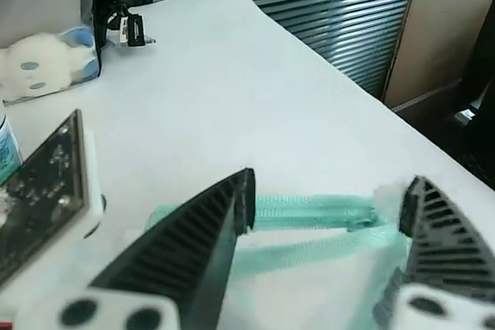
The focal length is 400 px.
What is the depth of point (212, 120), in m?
0.493
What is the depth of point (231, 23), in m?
0.670
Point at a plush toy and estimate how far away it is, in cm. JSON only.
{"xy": [41, 63], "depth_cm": 45.0}
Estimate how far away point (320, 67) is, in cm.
61.5
